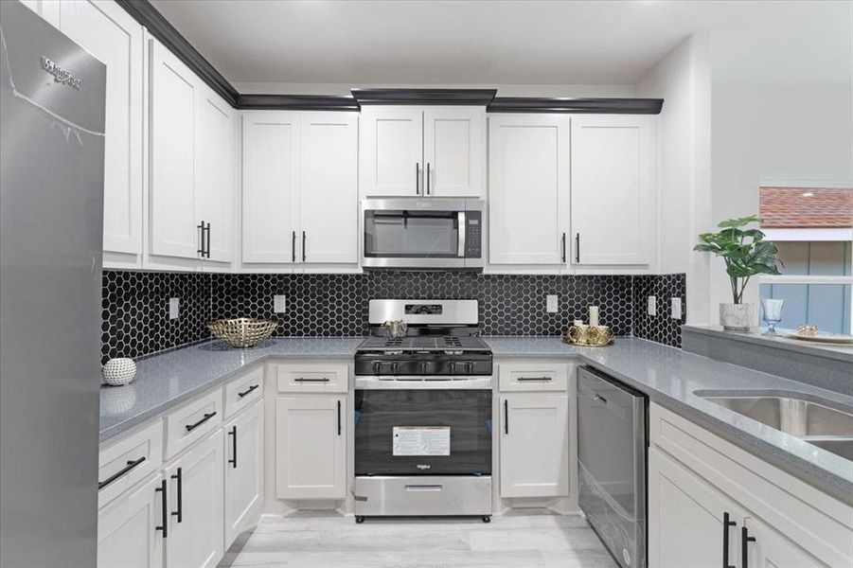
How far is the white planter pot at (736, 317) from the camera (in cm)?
211.5
